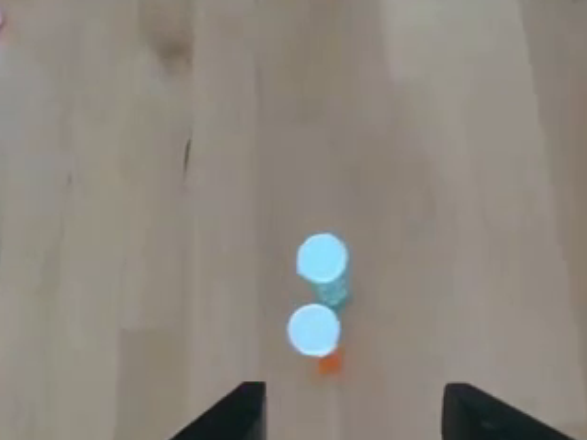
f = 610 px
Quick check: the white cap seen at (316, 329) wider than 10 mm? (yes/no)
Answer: Yes
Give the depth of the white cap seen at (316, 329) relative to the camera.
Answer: 31.4 cm
